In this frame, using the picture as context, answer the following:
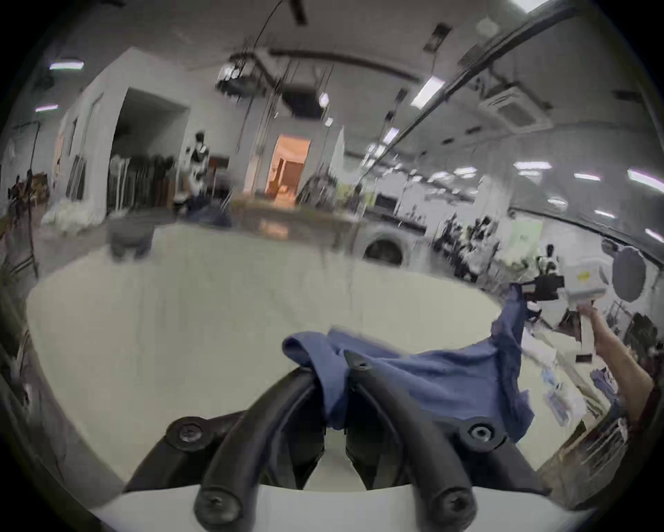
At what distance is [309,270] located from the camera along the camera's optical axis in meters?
0.780

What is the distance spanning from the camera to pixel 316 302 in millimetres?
582

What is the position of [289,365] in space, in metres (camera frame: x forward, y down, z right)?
(0.351, 0.195, -0.083)

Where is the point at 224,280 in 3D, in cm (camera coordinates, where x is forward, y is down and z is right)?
(53.5, 4.0, -32.2)

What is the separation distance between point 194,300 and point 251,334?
182 millimetres

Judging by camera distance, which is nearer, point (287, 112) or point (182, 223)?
point (182, 223)

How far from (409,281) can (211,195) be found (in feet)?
18.081

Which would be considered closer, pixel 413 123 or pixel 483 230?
pixel 483 230

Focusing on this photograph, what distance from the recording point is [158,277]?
0.419m

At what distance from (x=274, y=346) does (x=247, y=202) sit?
84.0 cm

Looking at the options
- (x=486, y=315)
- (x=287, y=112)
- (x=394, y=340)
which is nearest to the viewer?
(x=394, y=340)

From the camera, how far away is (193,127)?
3198 mm

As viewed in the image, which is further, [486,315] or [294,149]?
[294,149]

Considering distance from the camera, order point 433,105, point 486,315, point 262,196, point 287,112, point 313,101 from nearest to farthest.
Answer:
point 486,315
point 262,196
point 433,105
point 313,101
point 287,112

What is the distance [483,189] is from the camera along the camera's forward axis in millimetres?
5107

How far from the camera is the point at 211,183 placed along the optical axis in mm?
4391

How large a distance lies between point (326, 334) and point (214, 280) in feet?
1.187

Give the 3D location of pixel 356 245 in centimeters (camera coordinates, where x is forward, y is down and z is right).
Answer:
(166.7, -18.2, 20.8)

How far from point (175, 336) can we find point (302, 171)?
6536mm

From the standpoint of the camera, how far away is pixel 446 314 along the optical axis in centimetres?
72.1

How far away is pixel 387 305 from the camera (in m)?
0.684

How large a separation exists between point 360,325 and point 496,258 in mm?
5139

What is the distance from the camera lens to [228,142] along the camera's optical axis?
4.609m
